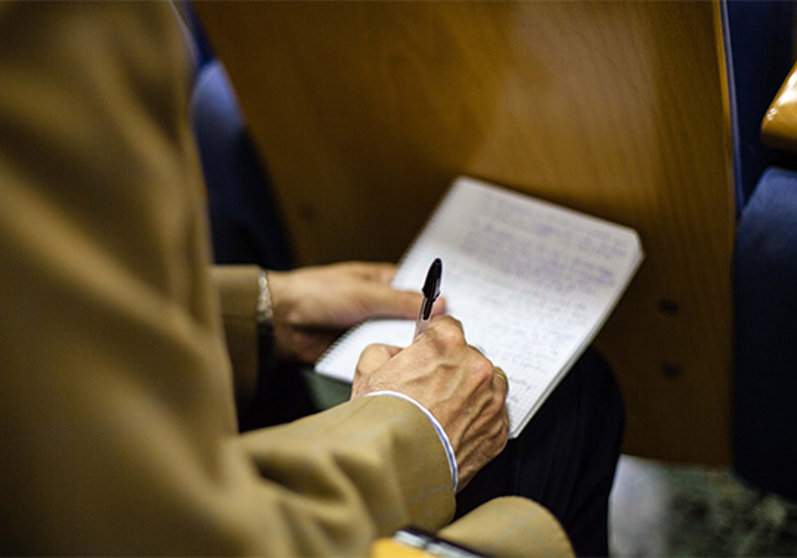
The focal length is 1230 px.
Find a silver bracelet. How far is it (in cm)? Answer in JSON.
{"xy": [264, 300], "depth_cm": 98.9}
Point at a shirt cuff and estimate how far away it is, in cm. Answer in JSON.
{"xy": [436, 427], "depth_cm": 79.4}
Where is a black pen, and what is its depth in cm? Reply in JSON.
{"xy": [428, 295], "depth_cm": 86.2}
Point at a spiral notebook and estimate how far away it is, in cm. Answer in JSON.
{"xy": [511, 287], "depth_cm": 96.2}
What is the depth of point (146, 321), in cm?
63.0
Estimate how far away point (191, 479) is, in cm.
64.1
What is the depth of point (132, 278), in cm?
63.0
